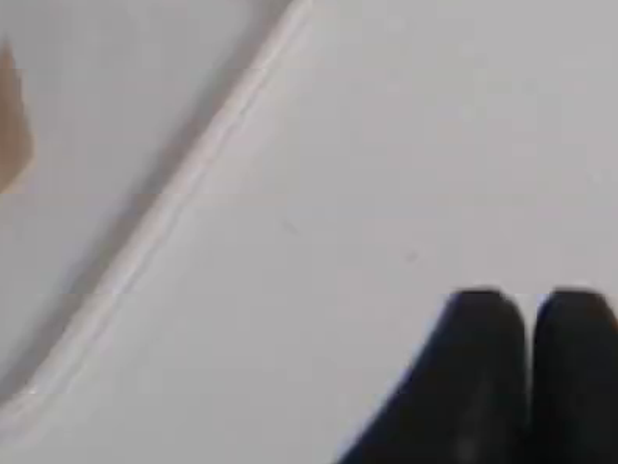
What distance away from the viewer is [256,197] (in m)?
0.466

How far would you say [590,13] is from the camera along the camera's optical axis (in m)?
0.551

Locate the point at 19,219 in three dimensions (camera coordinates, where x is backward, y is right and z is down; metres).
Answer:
(-0.468, -0.091, -0.005)

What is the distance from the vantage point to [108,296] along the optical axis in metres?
0.425

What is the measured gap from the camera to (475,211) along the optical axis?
0.450m

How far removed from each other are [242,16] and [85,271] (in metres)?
0.166

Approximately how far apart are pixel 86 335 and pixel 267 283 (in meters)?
0.054

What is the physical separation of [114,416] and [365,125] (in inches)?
5.99

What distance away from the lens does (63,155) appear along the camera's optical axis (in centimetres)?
49.5

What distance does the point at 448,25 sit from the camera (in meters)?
0.549

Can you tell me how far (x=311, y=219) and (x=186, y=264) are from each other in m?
0.042

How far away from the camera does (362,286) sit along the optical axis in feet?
1.395

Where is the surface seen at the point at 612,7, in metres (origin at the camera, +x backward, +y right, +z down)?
(-0.552, 0.122, -0.091)

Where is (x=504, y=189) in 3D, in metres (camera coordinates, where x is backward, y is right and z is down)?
(-0.458, 0.064, -0.013)

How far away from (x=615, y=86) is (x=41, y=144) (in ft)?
0.672

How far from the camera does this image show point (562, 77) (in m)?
0.513

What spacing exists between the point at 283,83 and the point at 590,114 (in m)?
0.115

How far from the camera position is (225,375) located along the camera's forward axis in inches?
15.72
